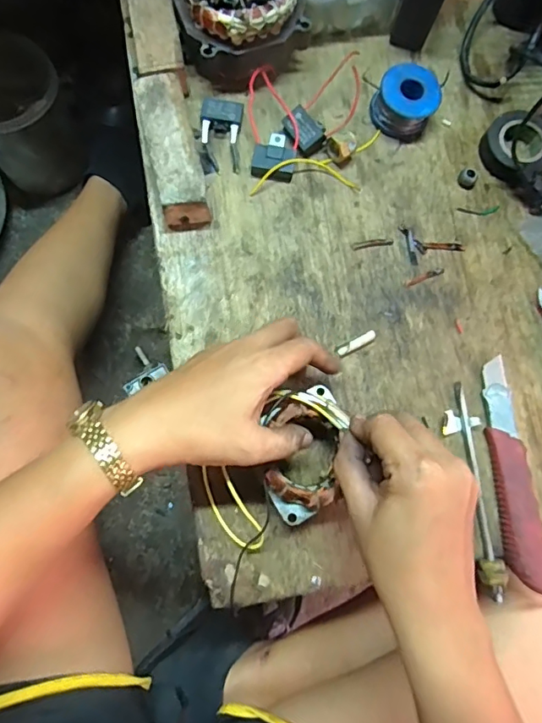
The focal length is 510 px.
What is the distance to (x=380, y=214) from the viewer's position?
0.436m

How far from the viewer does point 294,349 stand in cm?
34.3

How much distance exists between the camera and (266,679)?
493mm

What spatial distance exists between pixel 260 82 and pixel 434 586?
1.367ft

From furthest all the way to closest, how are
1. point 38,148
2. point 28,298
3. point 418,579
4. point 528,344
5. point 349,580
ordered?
point 38,148 → point 28,298 → point 528,344 → point 349,580 → point 418,579

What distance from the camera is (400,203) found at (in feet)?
1.438

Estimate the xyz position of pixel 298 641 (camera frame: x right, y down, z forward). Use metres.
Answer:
(0.025, 0.270, 0.513)

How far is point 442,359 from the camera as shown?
1.361ft

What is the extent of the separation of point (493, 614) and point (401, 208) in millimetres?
340

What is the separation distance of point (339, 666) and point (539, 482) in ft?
0.806

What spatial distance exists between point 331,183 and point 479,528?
0.304 meters

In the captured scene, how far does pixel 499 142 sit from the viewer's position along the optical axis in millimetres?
438

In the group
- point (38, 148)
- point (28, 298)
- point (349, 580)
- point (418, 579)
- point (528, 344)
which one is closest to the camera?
point (418, 579)

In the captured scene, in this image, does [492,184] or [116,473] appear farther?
[492,184]

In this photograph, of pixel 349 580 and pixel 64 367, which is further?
pixel 64 367

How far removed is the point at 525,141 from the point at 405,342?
8.74 inches

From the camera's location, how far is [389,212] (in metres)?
0.436

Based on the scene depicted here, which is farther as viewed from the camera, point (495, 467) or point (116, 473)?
point (495, 467)

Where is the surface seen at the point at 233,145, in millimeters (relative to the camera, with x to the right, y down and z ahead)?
(-33, -192, 437)

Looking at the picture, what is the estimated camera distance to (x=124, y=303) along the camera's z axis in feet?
2.472

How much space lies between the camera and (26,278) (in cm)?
51.0

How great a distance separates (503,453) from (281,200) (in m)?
0.272

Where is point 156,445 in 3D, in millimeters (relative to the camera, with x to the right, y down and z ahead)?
(-66, 48, 295)
